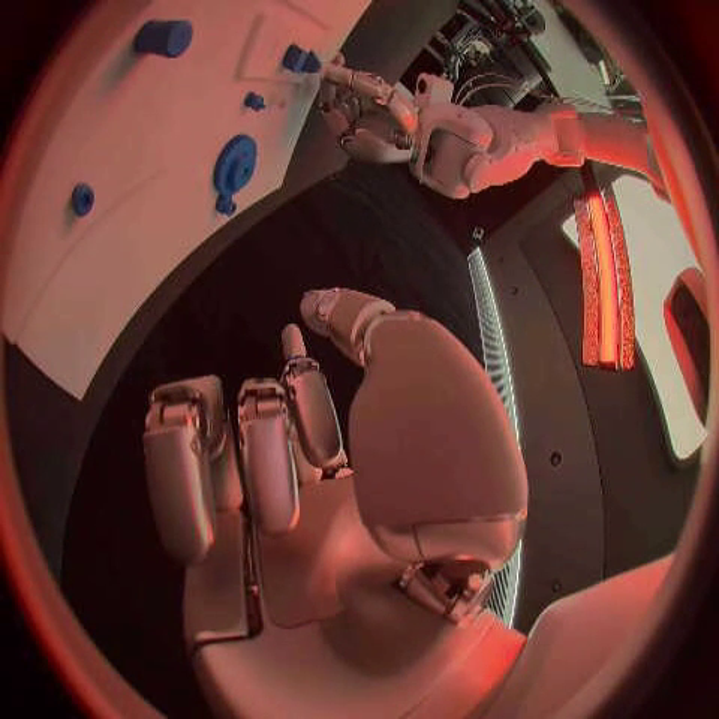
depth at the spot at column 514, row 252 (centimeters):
182
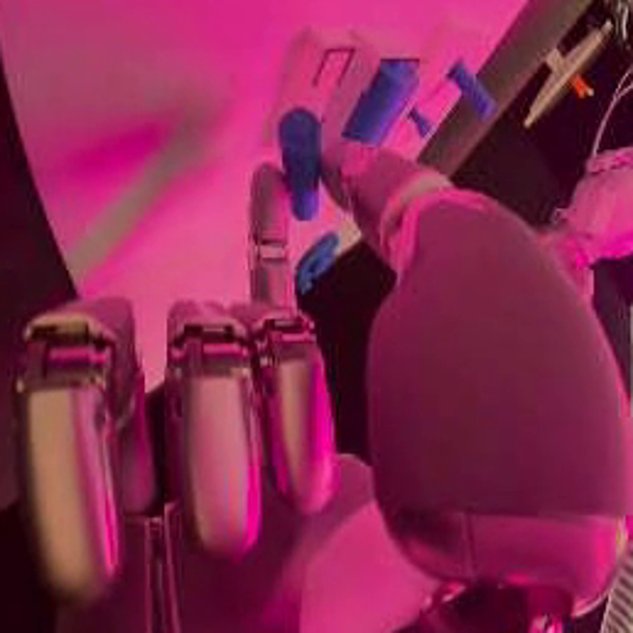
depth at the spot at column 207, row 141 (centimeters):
13
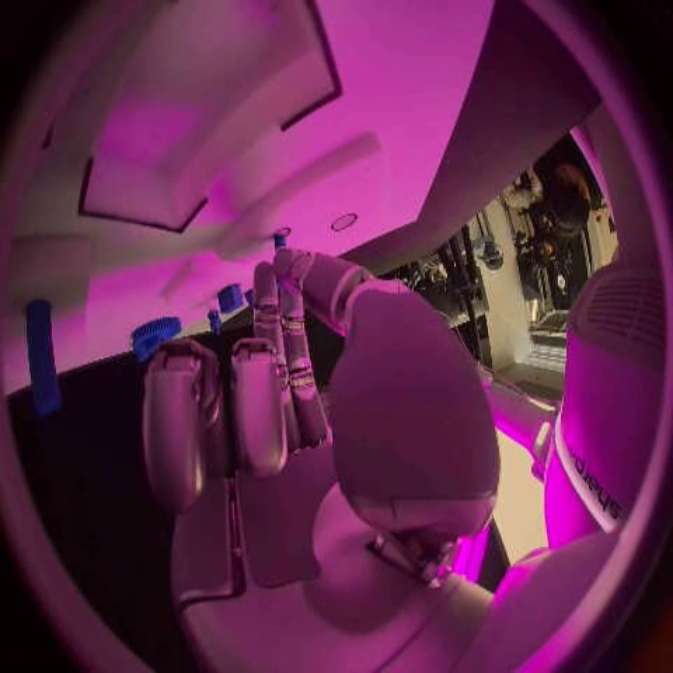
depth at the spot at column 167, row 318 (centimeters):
16
